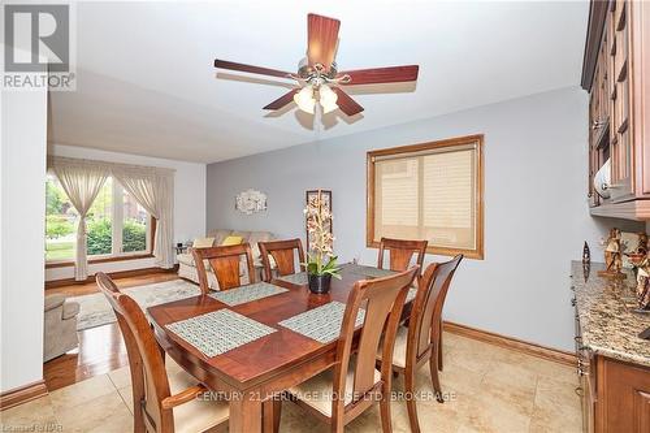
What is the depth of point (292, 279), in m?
2.383
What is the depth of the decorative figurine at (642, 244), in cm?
187.6
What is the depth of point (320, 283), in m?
2.004
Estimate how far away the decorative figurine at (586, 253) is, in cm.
244.9
